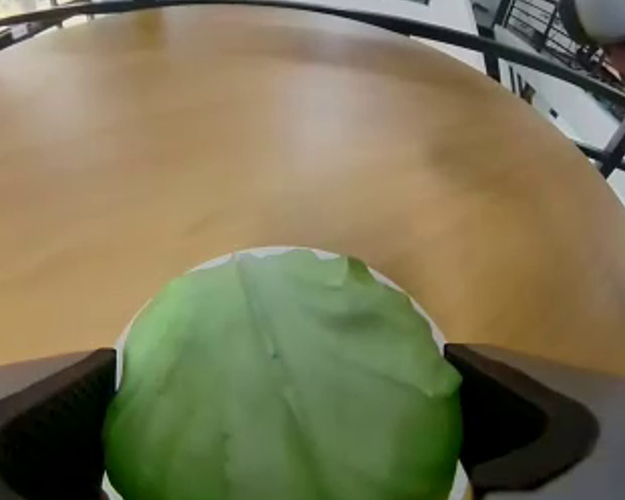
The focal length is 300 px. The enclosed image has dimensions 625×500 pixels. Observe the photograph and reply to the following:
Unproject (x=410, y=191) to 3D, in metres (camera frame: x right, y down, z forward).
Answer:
(0.068, -0.039, 0.202)

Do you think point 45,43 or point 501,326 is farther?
point 45,43

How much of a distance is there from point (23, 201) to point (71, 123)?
96mm

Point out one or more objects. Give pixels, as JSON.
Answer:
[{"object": "round green cabbage", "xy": [286, 426]}]

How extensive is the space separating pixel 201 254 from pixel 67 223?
0.293 feet

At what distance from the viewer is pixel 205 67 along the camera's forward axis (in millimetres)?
283

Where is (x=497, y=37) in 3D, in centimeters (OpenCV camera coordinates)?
(295.8, -313.8, 362.3)

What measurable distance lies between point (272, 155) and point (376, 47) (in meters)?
0.32

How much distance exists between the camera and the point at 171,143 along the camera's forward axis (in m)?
0.20

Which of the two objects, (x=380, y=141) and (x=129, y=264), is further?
(x=380, y=141)

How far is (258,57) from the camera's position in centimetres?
31.3

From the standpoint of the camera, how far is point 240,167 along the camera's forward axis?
0.19 metres

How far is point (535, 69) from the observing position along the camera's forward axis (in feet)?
1.88

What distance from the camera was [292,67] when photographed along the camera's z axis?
30.2 centimetres

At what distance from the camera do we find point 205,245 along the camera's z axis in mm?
155

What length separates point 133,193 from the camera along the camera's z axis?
0.17 metres

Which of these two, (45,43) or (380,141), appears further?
(45,43)

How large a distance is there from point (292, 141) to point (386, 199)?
84 mm
